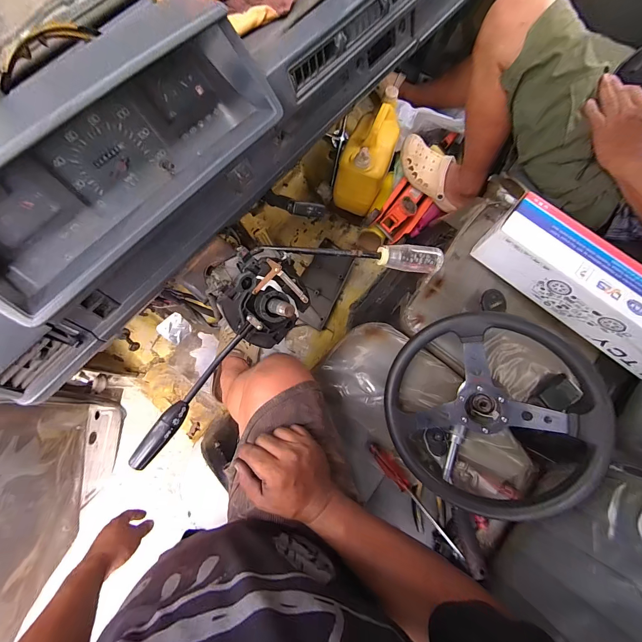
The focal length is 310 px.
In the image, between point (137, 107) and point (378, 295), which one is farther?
point (378, 295)

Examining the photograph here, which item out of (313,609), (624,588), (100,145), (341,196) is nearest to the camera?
(313,609)

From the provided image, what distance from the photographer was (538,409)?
49.6 cm

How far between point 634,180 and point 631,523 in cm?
68.8

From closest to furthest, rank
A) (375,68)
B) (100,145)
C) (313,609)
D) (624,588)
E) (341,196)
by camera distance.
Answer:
(313,609)
(100,145)
(624,588)
(375,68)
(341,196)

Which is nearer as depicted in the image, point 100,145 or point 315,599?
point 315,599

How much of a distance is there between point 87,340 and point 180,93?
347 millimetres

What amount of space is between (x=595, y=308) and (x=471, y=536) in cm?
45.4

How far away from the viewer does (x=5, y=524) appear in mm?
582

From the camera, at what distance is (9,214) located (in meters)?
0.329

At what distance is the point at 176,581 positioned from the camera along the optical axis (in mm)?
324

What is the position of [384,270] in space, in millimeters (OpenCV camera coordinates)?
(207, -167, 1010)

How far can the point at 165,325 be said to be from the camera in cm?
85.3

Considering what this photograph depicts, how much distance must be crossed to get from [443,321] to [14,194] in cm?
60.1

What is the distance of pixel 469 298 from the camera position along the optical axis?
0.637 meters

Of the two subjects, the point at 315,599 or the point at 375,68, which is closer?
the point at 315,599

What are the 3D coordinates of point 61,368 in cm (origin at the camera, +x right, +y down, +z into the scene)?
(-34.9, 6.4, 41.4)

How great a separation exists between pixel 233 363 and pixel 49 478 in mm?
465

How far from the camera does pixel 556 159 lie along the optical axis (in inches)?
24.61

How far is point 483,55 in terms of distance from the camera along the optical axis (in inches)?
24.27

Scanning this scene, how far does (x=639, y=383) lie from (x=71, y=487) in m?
1.223

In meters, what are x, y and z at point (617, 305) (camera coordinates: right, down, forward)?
(0.474, -0.025, 0.492)

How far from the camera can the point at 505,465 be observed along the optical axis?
0.581 m
